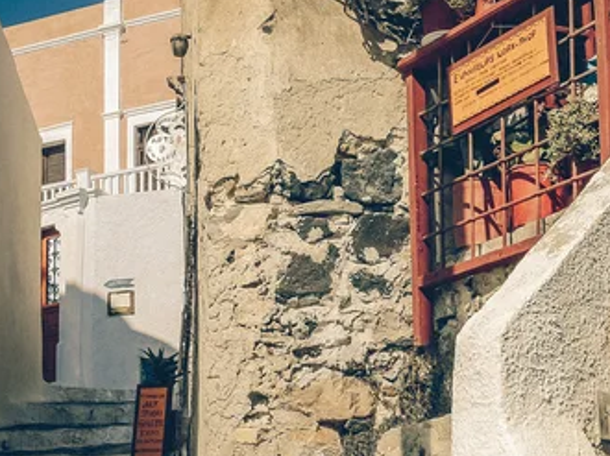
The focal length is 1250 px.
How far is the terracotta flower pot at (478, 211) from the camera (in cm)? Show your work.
Opposite edges: (475, 175), (475, 248)
Actual span ≈ 38.6 cm
Span in the image = 248 - 175 = 73 px
Distance from the camera = focal length × actual span / span in the image = 1250 × 38.6 / 73 = 661.0 cm
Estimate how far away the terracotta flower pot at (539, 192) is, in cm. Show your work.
Opposite edges: (535, 162), (535, 223)
Actual span ≈ 30.7 cm
Span in the image = 223 - 162 = 61 px
Distance from the camera = focal length × actual span / span in the image = 1250 × 30.7 / 61 = 629.1 cm
